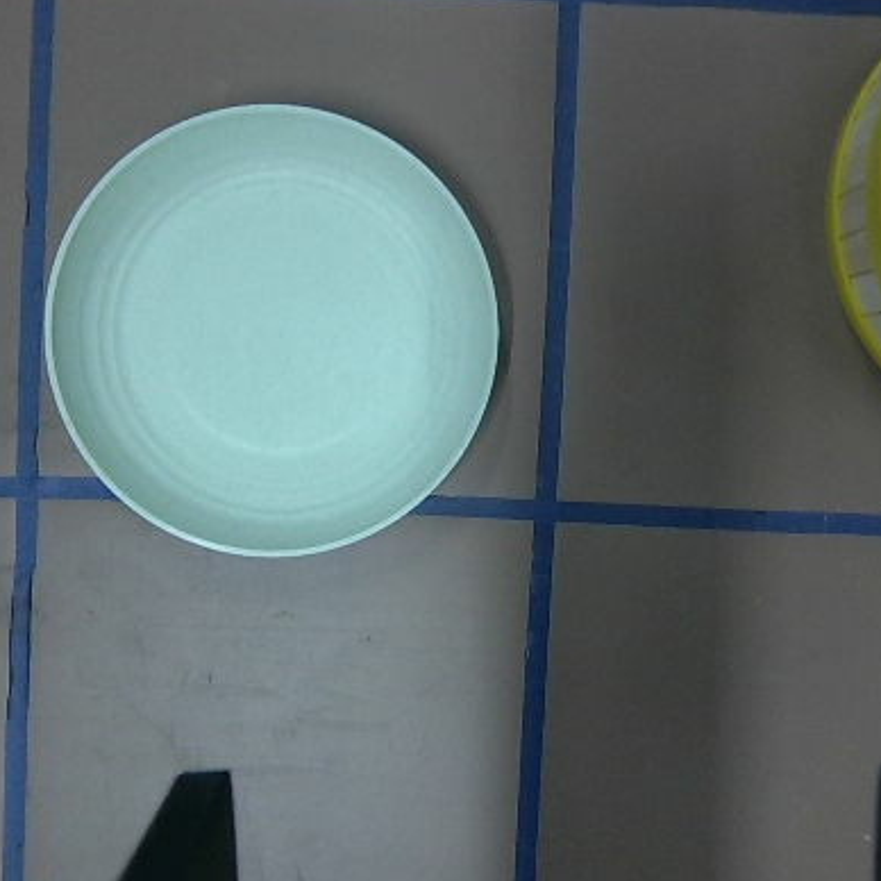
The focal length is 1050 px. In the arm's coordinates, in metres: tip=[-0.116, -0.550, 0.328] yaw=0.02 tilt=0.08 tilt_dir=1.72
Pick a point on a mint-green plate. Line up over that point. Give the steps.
Mint-green plate: pixel (271, 296)
Where the gripper would land: (502, 520)
Offset right in the picture ≈ -0.106 m
Offset up in the picture ≈ 0.105 m
Picture right, in the arm's axes = (cos(yaw), sin(yaw)) = (cos(0.02), sin(0.02)) = (1.000, 0.020)
Picture up, in the arm's axes = (-sin(yaw), cos(yaw)) = (-0.020, 1.000)
Move = offset right × picture right + offset up × picture up = -0.106 × (1.000, 0.020) + 0.105 × (-0.020, 1.000) = (-0.108, 0.103) m
Goal = tip + move = (-0.116, -0.550) + (-0.108, 0.103) = (-0.224, -0.447) m
Length of the move = √((-0.108)² + 0.103²) = 0.149 m
Lined up already (within 0.02 m)? 0.149 ≥ 0.02, so no
